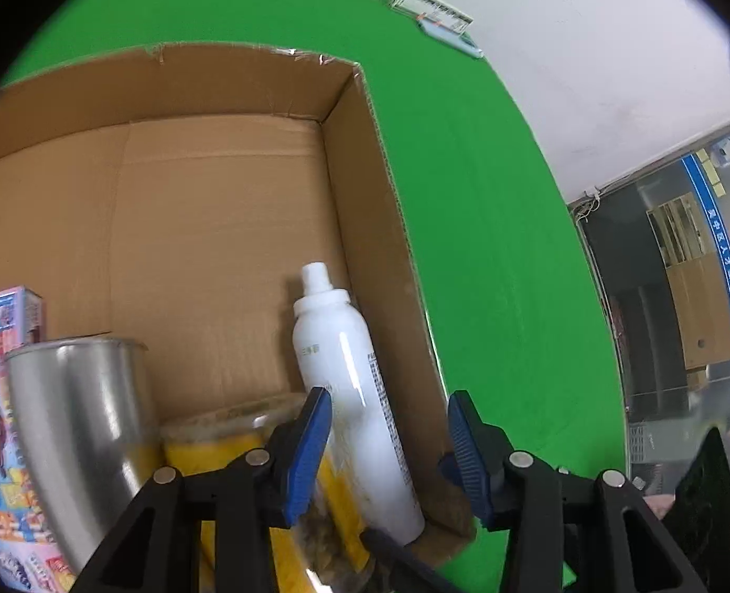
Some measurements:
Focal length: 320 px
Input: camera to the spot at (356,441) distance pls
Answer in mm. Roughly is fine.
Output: 155 millimetres
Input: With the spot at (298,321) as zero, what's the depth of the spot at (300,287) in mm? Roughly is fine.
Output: 44 millimetres
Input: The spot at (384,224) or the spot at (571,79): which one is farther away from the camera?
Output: the spot at (571,79)
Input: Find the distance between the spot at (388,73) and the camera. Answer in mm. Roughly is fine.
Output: 362 millimetres
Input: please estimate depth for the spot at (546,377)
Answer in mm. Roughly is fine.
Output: 331 millimetres
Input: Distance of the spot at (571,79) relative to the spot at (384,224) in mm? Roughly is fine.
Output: 1140 millimetres
